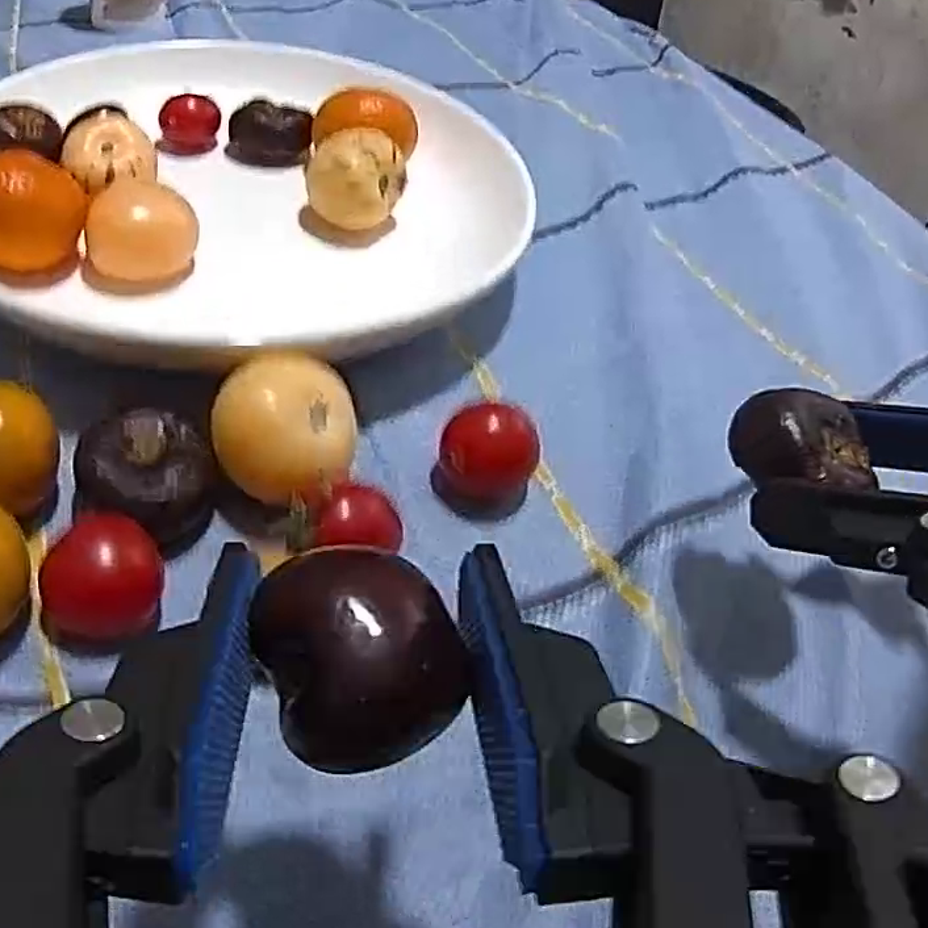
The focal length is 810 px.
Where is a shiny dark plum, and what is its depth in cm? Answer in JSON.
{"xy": [360, 656], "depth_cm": 10.3}
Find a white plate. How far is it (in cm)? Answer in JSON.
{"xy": [225, 306], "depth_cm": 28.4}
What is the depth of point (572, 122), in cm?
44.4
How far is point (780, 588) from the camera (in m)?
0.226
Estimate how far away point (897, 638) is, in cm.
21.1
